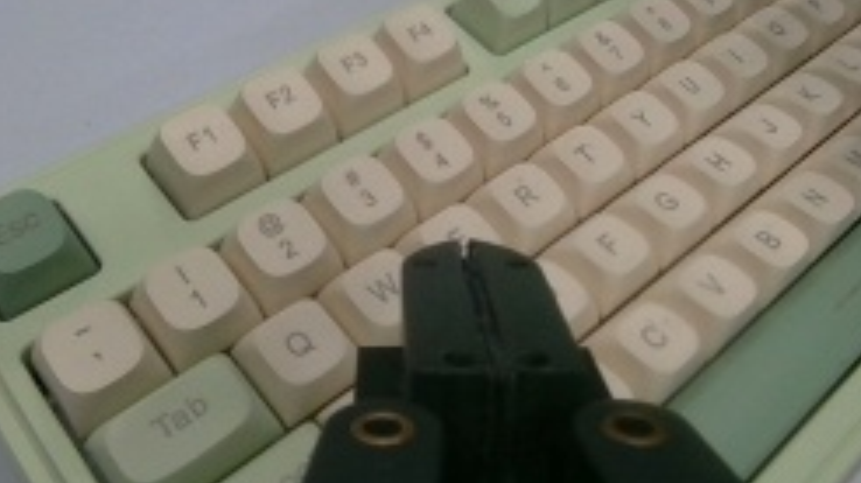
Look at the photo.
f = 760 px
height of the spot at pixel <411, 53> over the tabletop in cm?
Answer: roughly 3.7 centimetres
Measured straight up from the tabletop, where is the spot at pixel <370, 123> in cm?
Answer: roughly 2.9 centimetres
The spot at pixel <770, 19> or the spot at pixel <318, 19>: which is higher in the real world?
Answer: the spot at pixel <770, 19>
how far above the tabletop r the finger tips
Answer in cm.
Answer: roughly 5.1 centimetres
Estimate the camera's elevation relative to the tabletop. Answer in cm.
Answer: roughly 14.7 centimetres
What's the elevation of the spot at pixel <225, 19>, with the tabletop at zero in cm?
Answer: roughly 0.0 centimetres
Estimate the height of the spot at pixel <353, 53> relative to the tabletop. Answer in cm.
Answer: roughly 3.9 centimetres
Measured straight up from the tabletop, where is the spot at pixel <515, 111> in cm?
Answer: roughly 3.4 centimetres
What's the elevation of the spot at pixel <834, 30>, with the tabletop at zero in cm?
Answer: roughly 2.7 centimetres
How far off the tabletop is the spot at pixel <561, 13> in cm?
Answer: roughly 3.1 centimetres
